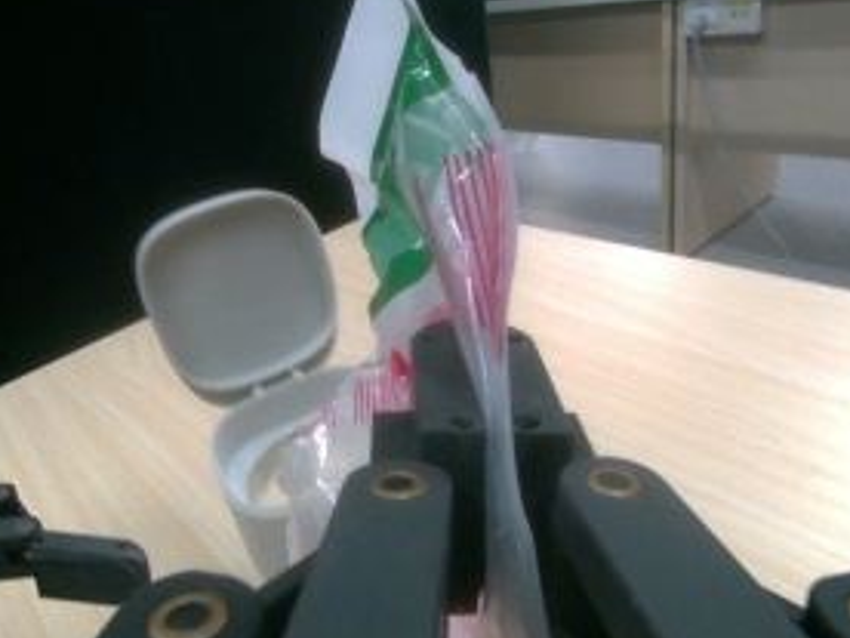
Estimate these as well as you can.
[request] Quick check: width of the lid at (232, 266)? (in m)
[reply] 0.074 m.
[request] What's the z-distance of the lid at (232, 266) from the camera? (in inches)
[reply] 10.4 in.
